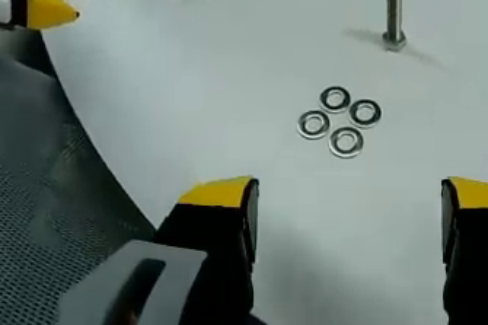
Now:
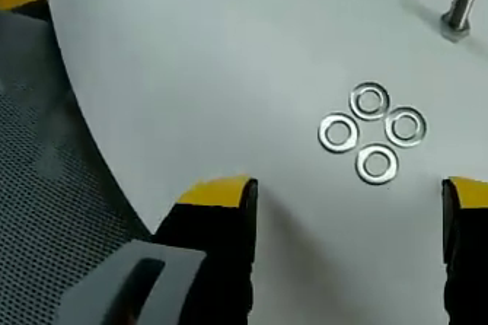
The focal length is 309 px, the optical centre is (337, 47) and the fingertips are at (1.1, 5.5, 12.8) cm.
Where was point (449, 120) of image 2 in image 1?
[398, 105]
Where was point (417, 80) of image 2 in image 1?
[369, 81]
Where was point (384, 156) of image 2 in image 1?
[351, 136]
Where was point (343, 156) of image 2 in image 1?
[318, 140]
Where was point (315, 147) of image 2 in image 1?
[295, 137]
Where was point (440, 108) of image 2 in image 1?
[390, 99]
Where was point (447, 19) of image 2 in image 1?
[387, 35]
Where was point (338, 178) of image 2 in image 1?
[316, 156]
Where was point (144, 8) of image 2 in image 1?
[146, 58]
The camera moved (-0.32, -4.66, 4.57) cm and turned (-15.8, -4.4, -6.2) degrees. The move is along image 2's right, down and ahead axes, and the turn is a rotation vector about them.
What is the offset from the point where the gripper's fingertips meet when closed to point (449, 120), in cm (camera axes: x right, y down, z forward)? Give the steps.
Match in image 1: (398, 105)
Lens distortion: small
Corrected for the turn = (398, 105) rotated by (15.8, 4.4, 6.2) degrees = (420, 27)
Disparity in y = 27 - 120 = -93 px
Pixels from centre = 27 - 47 = -20 px
Depth = (focal length × move down - pixels from centre × move ahead) / disparity = (309 × (-4.66) - (-20) × 4.57) / (-93) = (-1439.94 - (-91.4)) / (-93) = -1348.54 / (-93) = 14.5 cm
Right of the camera ≈ 5.6 cm
Down from the camera ≈ 3.7 cm
Offset = (right, down, depth) - fingertips = (5.6, 3.7, 14.5) - (1.1, 5.5, 12.8) = (4.5, -1.8, 1.7) cm
Is that point where the fingertips would close? no
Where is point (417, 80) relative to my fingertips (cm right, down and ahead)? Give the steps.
Match in image 1: (369, 81)
Lens distortion: small
Corrected for the turn = (369, 81) rotated by (15.8, 4.4, 6.2) degrees = (394, 0)
Disparity in y = 0 - 80 = -80 px
Pixels from centre = 0 - 47 = -47 px
Depth = (focal length × move down - pixels from centre × move ahead) / disparity = (309 × (-4.66) - (-47) × 4.57) / (-80) = (-1439.94 - (-214.79)) / (-80) = -1225.15 / (-80) = 15.3 cm
Right of the camera ≈ 4.1 cm
Down from the camera ≈ 1.7 cm
Offset = (right, down, depth) - fingertips = (4.1, 1.7, 15.3) - (1.1, 5.5, 12.8) = (3.0, -3.8, 2.5) cm
Is that point where the fingertips would close? no
